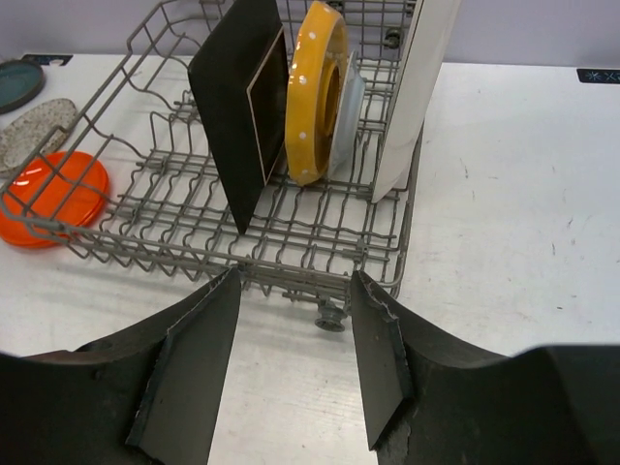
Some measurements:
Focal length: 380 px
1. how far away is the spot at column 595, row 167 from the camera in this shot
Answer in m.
0.463 metres
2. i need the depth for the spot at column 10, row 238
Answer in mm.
467 millimetres
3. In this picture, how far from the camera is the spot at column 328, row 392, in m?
0.355 metres
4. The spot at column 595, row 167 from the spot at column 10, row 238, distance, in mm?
731 millimetres
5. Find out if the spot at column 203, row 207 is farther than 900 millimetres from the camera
nope
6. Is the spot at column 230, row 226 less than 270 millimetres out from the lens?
nope
